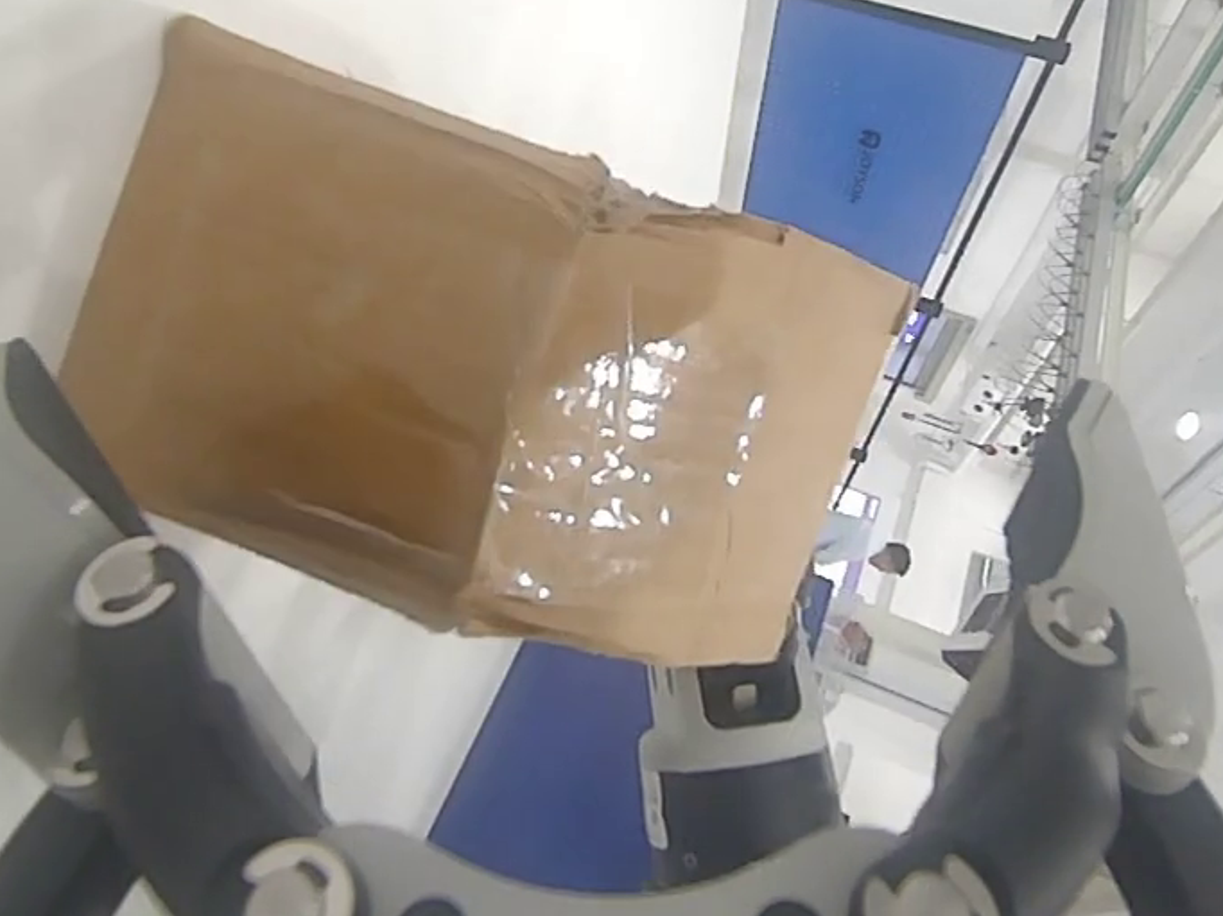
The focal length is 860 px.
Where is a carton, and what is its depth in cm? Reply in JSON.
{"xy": [348, 318], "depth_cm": 12.5}
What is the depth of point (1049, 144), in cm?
563.8
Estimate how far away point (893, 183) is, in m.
3.482
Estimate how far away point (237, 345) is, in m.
0.129
